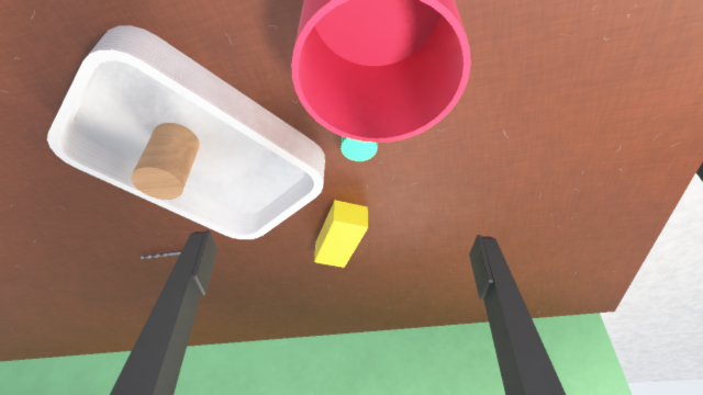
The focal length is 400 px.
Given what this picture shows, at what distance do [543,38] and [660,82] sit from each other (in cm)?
9.7

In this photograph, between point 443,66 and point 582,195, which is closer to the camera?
point 443,66

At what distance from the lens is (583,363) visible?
611 mm

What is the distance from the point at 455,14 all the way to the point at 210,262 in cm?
14.1

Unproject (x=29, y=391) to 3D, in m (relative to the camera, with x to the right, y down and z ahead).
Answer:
(-0.653, 0.393, 0.820)

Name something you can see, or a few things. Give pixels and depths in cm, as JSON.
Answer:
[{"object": "mug", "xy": [380, 65], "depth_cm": 26.7}, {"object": "tray", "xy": [226, 159], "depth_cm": 33.8}, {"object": "block", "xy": [341, 233], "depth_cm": 37.7}, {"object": "cap", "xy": [357, 149], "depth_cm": 30.8}, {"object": "cylinder", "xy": [166, 161], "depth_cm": 28.5}]

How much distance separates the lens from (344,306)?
0.56 metres

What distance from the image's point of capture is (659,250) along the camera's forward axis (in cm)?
212.0

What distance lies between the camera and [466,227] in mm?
413

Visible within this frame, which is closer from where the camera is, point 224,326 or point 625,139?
point 625,139

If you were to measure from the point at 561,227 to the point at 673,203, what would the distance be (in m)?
0.10

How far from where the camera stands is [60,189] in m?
0.38

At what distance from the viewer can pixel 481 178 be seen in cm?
35.6

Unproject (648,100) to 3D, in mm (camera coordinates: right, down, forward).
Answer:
(213, -70, 290)

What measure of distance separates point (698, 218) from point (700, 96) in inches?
84.20

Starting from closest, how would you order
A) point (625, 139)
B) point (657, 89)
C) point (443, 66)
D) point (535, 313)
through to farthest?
point (443, 66) → point (657, 89) → point (625, 139) → point (535, 313)

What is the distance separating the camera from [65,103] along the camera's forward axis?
264mm

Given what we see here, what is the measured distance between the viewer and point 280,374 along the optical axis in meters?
0.71
